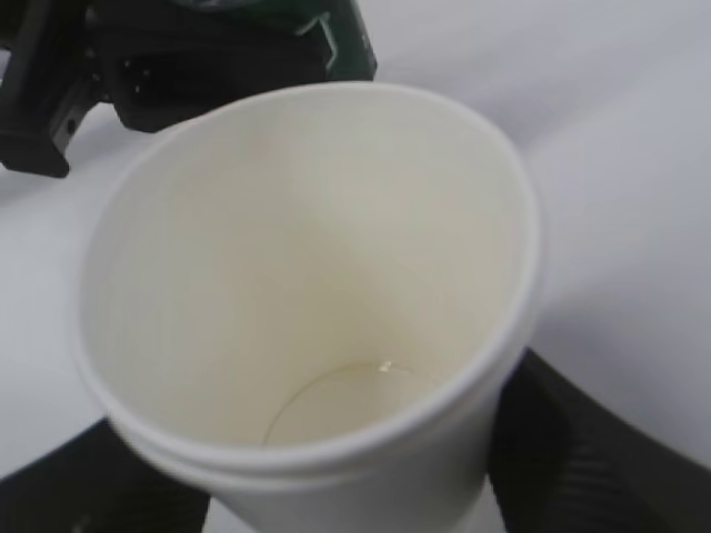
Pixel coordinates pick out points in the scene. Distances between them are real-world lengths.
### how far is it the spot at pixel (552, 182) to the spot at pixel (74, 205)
That's roughly 11.6 inches.

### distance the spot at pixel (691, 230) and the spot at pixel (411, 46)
Straight line: 8.9 inches.

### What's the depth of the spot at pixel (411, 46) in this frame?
Depth: 14.4 inches.

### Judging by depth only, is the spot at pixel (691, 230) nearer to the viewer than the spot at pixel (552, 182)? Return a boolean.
True

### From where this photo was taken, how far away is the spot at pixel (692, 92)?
It's 9.9 inches away.

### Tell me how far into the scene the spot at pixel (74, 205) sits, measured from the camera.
Approximately 14.1 inches.

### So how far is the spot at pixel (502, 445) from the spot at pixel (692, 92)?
Around 8.8 inches, point to point.

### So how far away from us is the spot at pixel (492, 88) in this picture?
11.8 inches from the camera.

